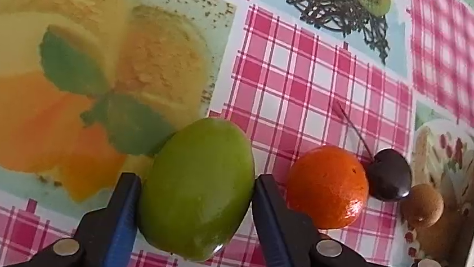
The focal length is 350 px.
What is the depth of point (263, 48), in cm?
16.4
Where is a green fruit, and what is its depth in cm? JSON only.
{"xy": [197, 186], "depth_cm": 10.5}
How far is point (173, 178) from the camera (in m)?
0.106
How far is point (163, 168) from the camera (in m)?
0.110
